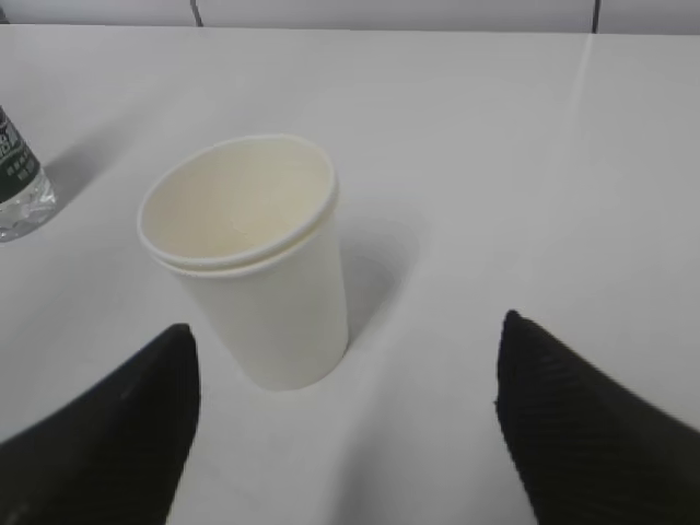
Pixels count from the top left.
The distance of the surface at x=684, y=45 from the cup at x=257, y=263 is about 39.1cm.
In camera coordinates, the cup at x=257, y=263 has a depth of 17.0cm.
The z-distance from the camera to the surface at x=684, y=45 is 40.1cm.
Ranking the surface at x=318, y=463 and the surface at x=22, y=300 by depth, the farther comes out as the surface at x=22, y=300.
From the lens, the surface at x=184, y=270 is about 17.3cm away.
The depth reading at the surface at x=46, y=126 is 46.0cm.
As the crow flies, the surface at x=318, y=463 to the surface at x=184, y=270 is 8.9cm.
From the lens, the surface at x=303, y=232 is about 17.4cm away.
